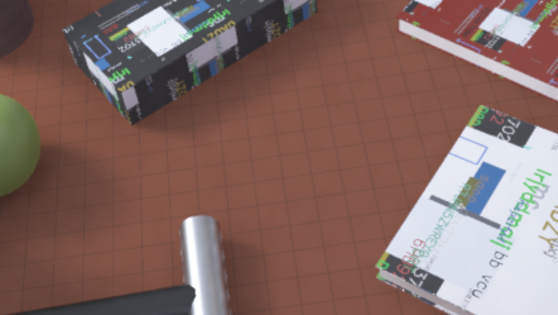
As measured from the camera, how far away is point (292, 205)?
2.113ft

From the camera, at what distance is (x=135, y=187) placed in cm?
66.5

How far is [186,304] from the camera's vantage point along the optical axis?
0.577 metres

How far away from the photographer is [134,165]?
67.8 centimetres

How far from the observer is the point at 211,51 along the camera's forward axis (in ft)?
2.311

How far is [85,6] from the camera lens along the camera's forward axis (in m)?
0.787
